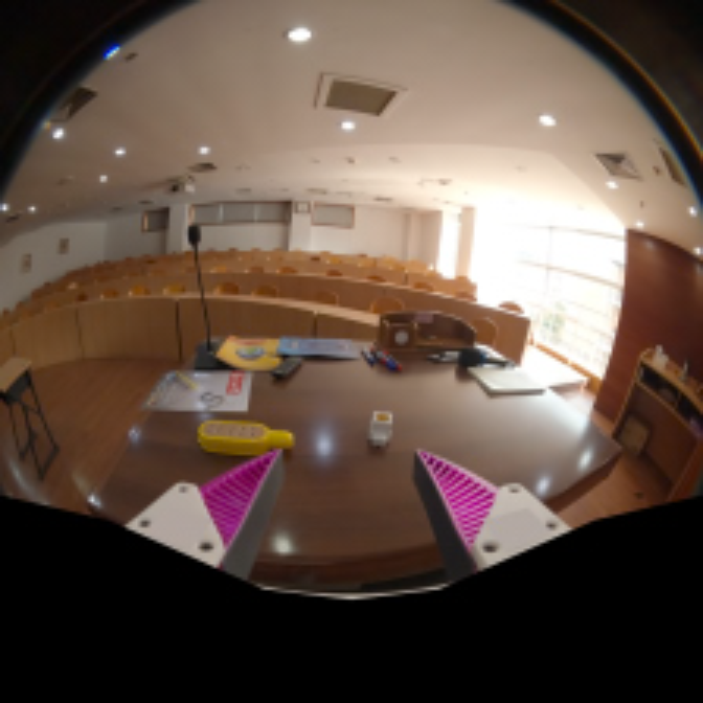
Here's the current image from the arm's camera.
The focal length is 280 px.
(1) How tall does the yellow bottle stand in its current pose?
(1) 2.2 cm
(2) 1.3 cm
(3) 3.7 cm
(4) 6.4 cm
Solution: 3
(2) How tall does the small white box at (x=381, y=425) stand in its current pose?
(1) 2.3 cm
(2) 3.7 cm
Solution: 2
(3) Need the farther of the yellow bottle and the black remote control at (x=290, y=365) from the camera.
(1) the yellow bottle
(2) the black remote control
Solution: 2
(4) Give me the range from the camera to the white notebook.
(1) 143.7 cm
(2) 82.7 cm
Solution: 2
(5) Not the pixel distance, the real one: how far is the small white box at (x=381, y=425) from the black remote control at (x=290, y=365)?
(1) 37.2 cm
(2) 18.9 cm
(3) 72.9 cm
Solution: 1
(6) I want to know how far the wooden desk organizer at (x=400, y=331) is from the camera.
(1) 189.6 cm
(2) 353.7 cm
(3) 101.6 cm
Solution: 3
